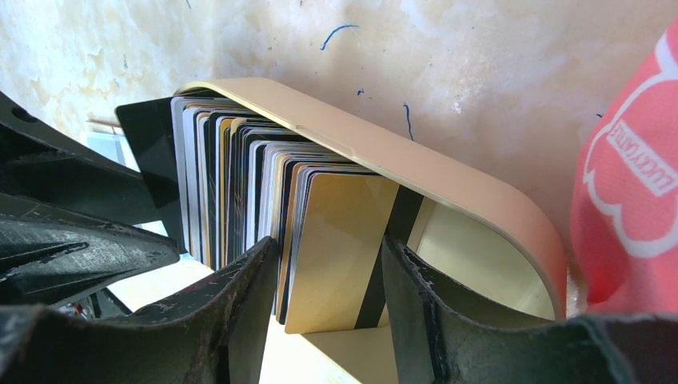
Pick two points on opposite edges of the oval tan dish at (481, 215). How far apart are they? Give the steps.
Physical span ~ 15.0 cm
Edge pixels: (221, 79), (565, 280)
Span in pixels = sqrt((565 - 221)**2 + (280 - 79)**2) = 398 px
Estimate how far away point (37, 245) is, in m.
0.136
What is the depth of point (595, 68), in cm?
10.9
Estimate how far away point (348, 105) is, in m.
0.162
